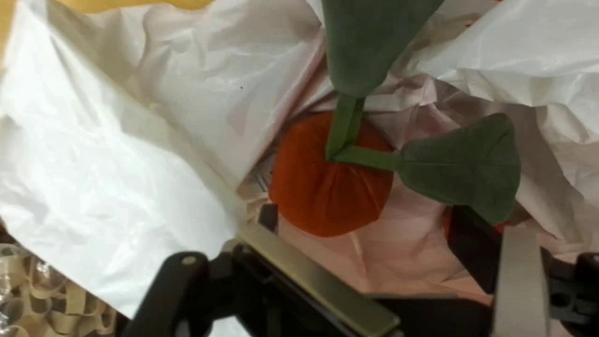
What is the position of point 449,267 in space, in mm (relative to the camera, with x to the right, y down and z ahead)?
(116, 76, 268)

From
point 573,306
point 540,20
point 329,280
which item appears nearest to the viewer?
point 329,280

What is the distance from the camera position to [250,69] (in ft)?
0.815

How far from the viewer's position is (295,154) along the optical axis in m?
0.222

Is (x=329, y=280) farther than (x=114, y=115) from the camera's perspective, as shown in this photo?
No

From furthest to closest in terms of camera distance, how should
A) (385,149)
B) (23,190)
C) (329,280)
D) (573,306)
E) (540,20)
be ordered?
(385,149)
(23,190)
(540,20)
(573,306)
(329,280)

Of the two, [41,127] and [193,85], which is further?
[193,85]

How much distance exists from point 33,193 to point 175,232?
83mm

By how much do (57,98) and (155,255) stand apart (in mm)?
88

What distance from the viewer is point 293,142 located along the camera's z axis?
226 millimetres

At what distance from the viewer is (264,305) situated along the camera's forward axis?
0.322 feet

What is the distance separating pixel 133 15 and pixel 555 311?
0.893 feet

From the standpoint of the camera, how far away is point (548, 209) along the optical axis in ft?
0.772

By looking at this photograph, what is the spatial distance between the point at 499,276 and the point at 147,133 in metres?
0.148

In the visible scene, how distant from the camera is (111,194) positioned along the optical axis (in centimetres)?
17.2

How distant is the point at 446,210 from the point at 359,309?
0.201 metres

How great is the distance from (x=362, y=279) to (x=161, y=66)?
0.222 meters

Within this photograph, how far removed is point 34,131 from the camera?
170mm

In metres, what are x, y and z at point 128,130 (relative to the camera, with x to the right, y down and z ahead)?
(-0.078, -0.018, 0.155)

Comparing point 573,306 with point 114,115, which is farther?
point 114,115

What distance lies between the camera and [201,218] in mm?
163

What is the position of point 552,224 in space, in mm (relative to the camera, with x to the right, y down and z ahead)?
(174, 38, 237)

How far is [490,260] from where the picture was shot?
13.2 cm
